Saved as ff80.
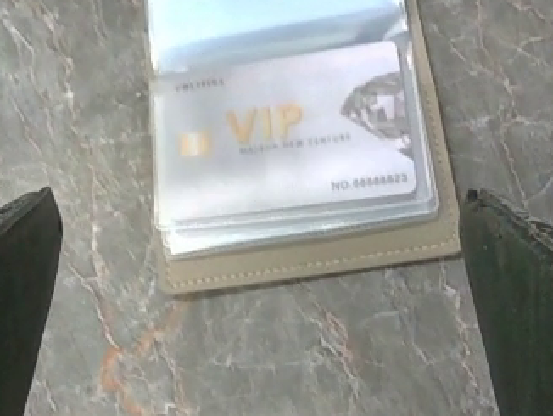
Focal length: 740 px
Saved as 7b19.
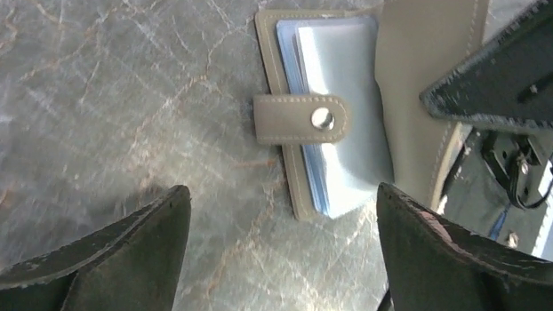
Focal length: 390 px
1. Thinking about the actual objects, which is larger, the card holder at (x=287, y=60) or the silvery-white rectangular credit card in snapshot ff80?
the card holder
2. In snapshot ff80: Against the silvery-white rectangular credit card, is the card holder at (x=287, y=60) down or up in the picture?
up
